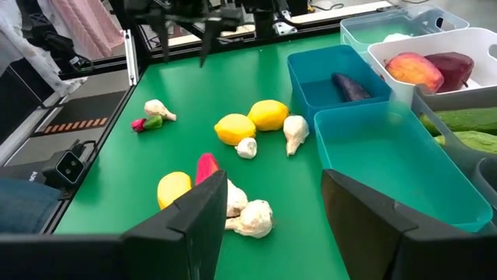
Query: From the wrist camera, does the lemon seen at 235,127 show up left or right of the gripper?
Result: left
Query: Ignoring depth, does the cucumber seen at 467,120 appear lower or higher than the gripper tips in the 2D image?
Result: higher
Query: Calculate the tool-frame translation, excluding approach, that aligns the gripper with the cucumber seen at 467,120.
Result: 11.2 in right / 1.5 in down
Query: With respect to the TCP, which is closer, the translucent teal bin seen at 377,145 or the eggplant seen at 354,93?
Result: the translucent teal bin
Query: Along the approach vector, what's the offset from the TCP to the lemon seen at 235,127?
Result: approximately 11.5 in
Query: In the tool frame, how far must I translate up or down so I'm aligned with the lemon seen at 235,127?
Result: 2.6 in down
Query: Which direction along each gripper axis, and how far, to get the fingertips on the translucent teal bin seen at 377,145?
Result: 7.2 in right / 3.3 in down / 10.1 in forward
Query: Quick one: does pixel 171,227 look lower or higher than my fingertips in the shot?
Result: lower
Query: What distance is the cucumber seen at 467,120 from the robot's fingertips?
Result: approximately 14.5 in
